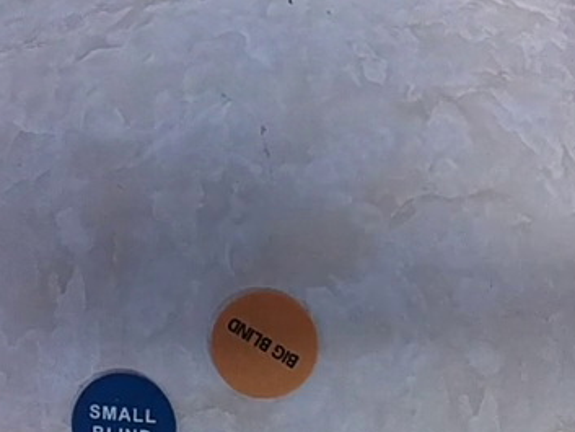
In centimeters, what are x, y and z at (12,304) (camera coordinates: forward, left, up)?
(25.9, 13.5, -4.3)

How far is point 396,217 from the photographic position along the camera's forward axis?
0.917 feet

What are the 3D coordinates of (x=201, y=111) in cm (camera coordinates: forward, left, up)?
(29.5, 4.5, 5.4)

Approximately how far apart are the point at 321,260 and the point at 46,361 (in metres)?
0.140

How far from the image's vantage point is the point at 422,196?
283 mm

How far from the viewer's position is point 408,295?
267mm

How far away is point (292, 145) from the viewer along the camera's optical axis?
0.290 m

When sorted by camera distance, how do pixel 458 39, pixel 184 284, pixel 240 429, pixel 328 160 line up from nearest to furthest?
pixel 240 429, pixel 184 284, pixel 328 160, pixel 458 39

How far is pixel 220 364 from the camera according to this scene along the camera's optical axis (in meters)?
0.253

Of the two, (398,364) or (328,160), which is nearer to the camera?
(398,364)

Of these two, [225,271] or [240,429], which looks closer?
[240,429]

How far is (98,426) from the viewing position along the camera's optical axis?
0.240 m

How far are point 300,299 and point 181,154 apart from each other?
94 mm

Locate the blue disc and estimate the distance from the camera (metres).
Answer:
(122,424), 0.241 metres

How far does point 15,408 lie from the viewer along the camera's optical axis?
0.797ft

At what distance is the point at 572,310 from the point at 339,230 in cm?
12.7

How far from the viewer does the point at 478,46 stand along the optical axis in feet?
1.038

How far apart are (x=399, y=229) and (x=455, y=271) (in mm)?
34
